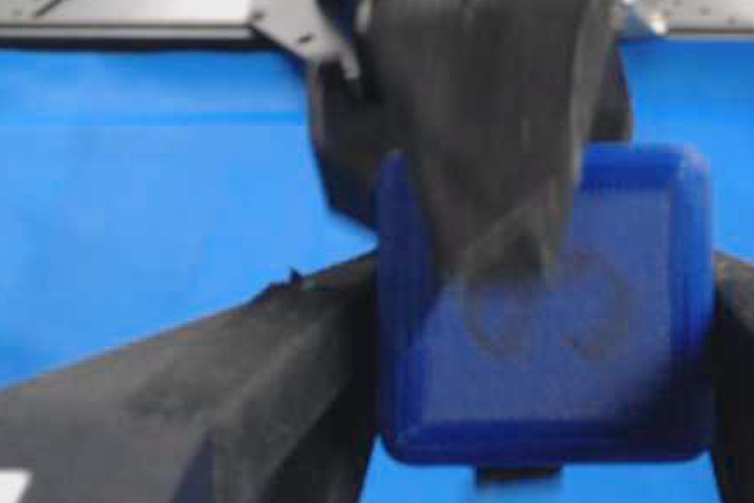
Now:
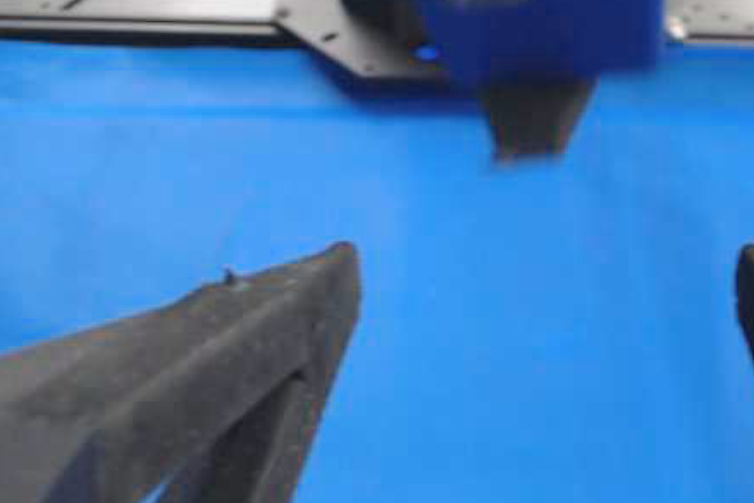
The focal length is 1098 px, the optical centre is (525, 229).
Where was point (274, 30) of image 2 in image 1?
[249, 33]
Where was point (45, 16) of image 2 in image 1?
[18, 23]
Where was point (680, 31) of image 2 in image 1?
[660, 26]
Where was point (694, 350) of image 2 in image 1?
hidden
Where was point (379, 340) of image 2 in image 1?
hidden
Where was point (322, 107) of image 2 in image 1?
[298, 110]
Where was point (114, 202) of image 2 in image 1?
[87, 210]
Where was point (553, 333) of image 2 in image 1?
hidden
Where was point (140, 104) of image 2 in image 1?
[113, 110]
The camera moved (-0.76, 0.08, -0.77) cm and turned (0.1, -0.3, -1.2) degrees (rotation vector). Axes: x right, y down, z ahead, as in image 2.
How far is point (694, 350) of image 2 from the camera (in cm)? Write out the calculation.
Match in image 1: hidden, so can't triangulate
Depth by eye ~ 52.6 cm
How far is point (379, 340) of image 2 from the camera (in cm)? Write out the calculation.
Match in image 1: hidden, so can't triangulate
Depth by eye ~ 51.9 cm
